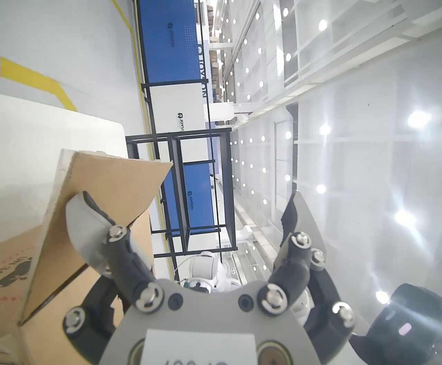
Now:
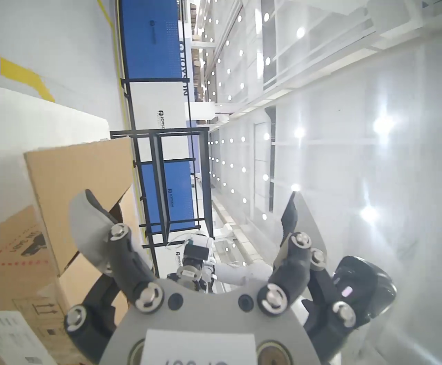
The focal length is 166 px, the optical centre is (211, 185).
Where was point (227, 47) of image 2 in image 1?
[245, 46]
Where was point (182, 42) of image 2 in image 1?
[200, 45]
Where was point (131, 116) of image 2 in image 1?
[152, 120]
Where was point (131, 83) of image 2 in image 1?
[151, 87]
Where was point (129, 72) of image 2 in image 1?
[149, 76]
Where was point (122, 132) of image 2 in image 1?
[140, 136]
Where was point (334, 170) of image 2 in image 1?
[365, 170]
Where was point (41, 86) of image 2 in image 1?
[63, 93]
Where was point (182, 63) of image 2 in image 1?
[201, 66]
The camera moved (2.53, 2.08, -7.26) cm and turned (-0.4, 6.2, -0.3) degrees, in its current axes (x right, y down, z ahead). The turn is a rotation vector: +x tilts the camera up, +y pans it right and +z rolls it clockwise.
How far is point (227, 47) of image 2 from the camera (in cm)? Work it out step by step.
Same point in image 1: (245, 46)
Lens distortion: too large to triangulate
Depth by eye ≈ 522.7 cm
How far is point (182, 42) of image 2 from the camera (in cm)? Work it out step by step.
Same point in image 1: (200, 45)
Lens distortion: too large to triangulate
Depth by eye ≈ 274.7 cm
